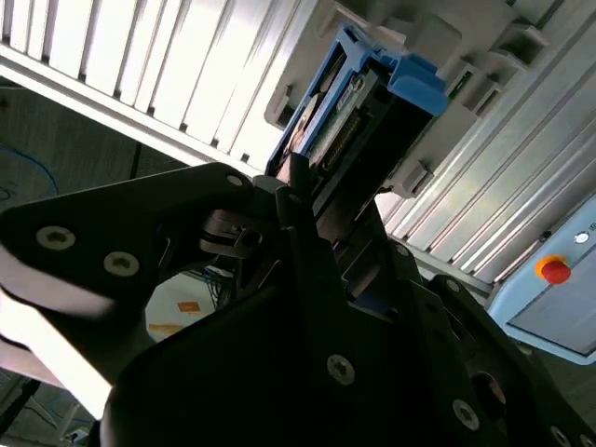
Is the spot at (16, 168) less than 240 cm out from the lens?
Yes.

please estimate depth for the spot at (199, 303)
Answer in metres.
1.483 m.

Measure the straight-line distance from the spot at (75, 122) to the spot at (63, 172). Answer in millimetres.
224 mm.

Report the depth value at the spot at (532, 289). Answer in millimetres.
480 mm.

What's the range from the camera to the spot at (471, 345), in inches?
4.2 in.

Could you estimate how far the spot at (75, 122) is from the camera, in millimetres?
1274 mm.

